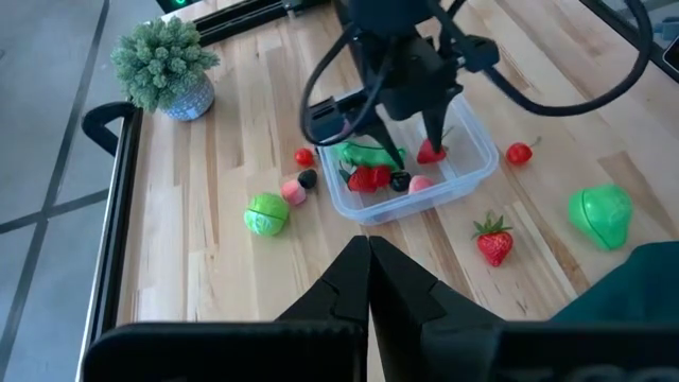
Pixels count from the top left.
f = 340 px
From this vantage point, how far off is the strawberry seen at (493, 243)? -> 32.6 cm.
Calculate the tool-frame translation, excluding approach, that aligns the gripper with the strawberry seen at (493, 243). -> To center the strawberry seen at (493, 243) on the tool axis, the gripper moves 13.3 cm right and 10.0 cm down.
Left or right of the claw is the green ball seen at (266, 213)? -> That's left.
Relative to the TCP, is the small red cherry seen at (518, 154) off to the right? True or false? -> true
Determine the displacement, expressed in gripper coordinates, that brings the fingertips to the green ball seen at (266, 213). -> Measured from the fingertips in the tool frame, the green ball seen at (266, 213) lies 10.0 cm left, 10.4 cm down and 27.6 cm forward.
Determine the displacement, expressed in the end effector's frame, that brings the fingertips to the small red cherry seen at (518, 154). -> The gripper should go 18.2 cm right, 3.1 cm down and 27.2 cm forward.
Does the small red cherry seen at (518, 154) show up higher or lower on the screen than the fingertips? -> In the photo, the small red cherry seen at (518, 154) appears higher than the fingertips.
